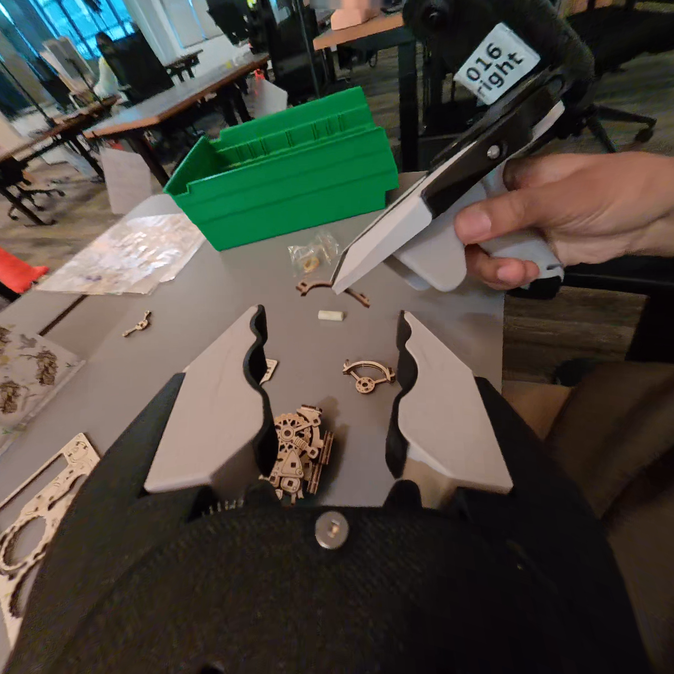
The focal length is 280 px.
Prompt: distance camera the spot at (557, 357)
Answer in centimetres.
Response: The camera is 94.6 cm from the spot at (557, 357).

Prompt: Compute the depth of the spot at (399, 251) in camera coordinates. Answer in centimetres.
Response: The spot at (399, 251) sits about 15.7 cm away.

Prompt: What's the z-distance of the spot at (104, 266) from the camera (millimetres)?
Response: Somewhere near 499 mm.

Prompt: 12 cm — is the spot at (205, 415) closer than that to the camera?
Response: Yes.

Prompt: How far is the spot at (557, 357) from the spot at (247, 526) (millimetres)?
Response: 1171 mm

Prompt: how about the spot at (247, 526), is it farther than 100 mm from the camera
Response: No.

